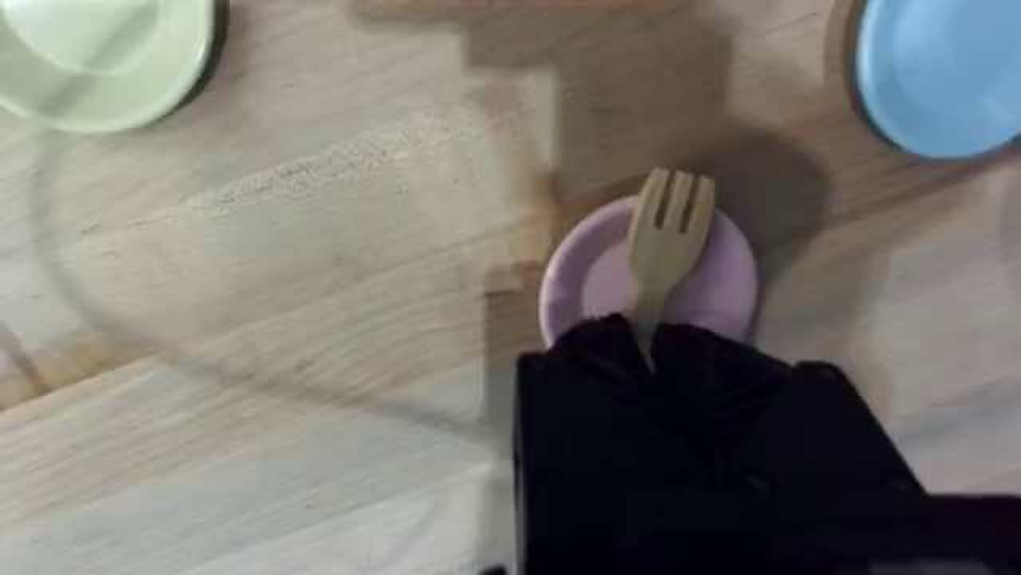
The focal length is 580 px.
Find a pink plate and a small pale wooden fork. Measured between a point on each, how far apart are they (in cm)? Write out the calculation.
Pink plate: at (586, 289), depth ≈ 20.9 cm
Small pale wooden fork: at (672, 221), depth ≈ 19.4 cm
Offset across the image ≈ 3.5 cm
Depth offset = 20.9 - 19.4 = 1.5 cm
Total distance = sqrt(offset across the image^2 + depth offset^2) = sqrt(3.5^2 + 1.5^2) = 3.8 cm
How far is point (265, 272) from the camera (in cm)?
20.4
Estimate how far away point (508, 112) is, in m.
0.193
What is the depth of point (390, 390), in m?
0.224
